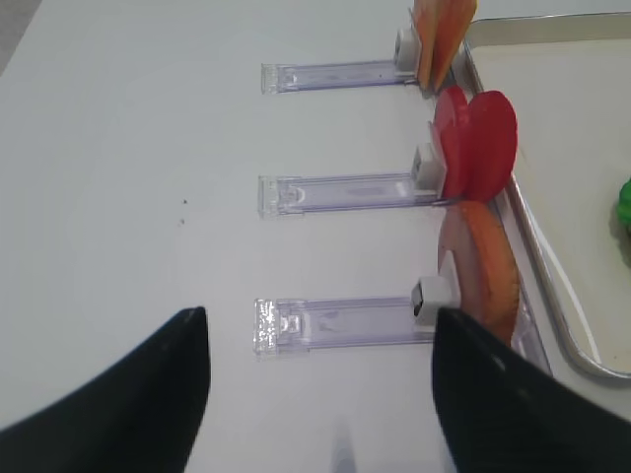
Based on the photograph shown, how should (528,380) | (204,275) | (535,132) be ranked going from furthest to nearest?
(535,132) → (204,275) → (528,380)

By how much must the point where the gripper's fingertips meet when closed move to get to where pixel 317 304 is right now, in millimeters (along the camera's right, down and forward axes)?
(0, 36, 220)

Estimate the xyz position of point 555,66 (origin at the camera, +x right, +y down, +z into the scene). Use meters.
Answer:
(0.233, -0.145, 0.476)

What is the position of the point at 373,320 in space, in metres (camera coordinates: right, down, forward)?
(0.039, 0.073, 0.332)

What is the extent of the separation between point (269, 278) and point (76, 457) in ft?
0.966

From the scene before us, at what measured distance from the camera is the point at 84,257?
37.1cm

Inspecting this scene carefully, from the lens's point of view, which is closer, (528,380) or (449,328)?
(528,380)

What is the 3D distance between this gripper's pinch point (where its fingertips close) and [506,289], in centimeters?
15.3

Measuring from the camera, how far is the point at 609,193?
38.6 cm

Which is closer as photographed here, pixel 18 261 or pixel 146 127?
pixel 18 261

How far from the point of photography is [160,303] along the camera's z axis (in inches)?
13.63

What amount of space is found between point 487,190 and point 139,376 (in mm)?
304

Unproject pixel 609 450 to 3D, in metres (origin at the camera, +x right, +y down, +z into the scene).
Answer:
(0.037, 0.030, 0.062)

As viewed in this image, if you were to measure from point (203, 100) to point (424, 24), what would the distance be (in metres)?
0.217

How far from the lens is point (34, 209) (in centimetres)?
40.0

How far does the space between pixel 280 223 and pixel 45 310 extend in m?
0.178

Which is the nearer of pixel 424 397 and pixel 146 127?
pixel 424 397

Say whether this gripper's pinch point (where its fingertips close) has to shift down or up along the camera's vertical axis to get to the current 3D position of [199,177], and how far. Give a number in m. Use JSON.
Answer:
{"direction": "up", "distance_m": 0.059}

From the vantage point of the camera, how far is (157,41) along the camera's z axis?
0.533 meters

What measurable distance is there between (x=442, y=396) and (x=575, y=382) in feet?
0.802

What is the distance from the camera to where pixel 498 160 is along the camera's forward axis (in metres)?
0.326

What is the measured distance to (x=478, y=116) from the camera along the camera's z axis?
1.112 ft

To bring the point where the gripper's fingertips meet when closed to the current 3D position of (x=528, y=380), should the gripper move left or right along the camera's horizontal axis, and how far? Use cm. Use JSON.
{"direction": "right", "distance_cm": 3.5}

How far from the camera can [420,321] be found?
12.43 inches

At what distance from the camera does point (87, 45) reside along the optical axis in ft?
1.746

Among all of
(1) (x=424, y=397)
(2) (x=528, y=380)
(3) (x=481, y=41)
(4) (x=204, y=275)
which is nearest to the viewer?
(2) (x=528, y=380)

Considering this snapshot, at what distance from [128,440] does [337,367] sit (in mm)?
253
